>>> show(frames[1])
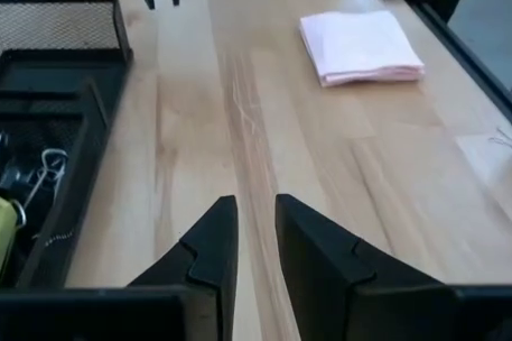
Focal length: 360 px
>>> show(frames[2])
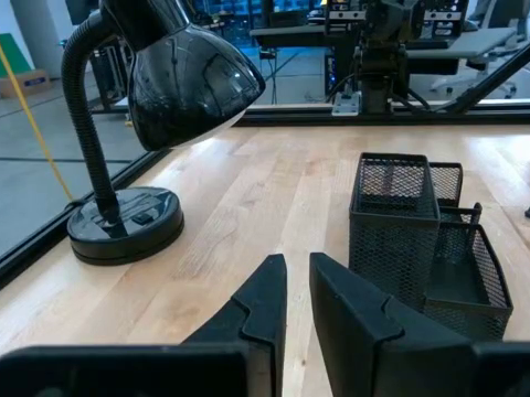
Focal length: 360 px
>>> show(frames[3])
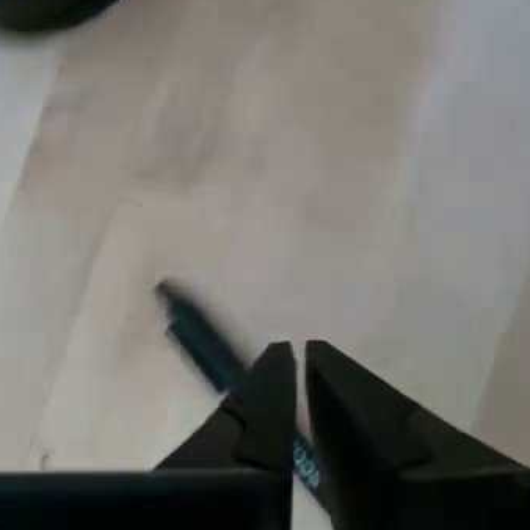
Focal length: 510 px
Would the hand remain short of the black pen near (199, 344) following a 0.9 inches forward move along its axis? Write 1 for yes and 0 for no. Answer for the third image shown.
1
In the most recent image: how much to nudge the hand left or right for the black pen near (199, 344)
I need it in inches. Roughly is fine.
1 inch left, approximately.
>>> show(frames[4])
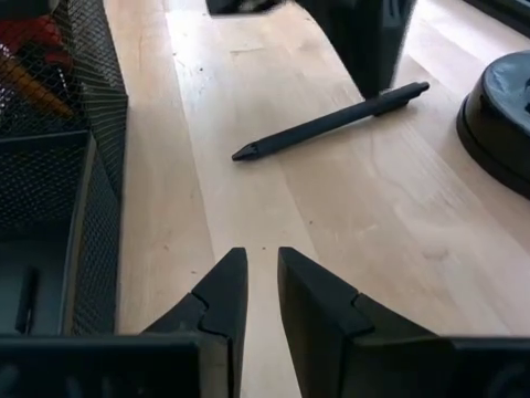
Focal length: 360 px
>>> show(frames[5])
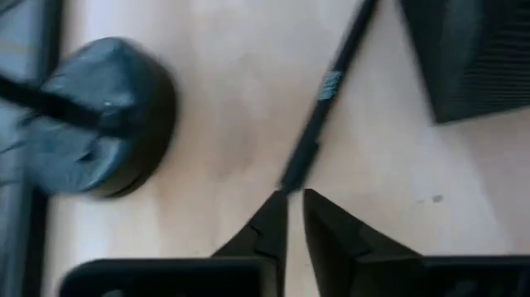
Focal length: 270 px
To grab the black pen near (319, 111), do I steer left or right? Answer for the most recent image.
From what I can see, right.
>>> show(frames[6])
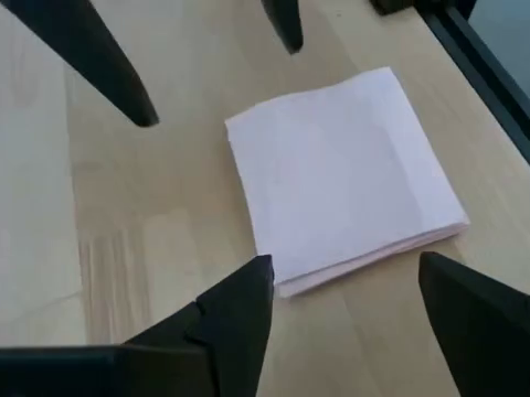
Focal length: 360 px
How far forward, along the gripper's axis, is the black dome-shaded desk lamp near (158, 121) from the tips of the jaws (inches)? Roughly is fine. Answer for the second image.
8 inches from the fingertips.
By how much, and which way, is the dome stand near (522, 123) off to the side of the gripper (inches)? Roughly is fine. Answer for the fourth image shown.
I'd say 6 inches right.
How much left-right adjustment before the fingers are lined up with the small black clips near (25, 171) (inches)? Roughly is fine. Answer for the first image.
Probably 5 inches left.
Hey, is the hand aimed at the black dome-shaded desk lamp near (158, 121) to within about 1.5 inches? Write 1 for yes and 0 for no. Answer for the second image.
0
